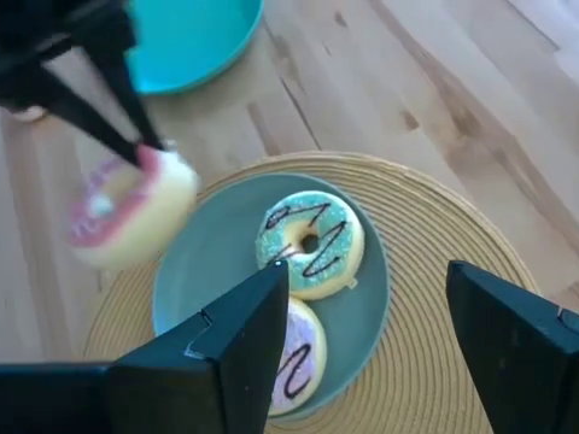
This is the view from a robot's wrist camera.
Query: Should the end effector go left or right so it's aligned with the green-iced donut near (311, 245)?
Options: right | left
Result: left
Query: Given the gripper's current pointing direction, how far ahead of the fingertips is the green-iced donut near (311, 245)?
Options: 12.5 in | 4.1 in | 7.2 in | 2.3 in
Result: 7.2 in
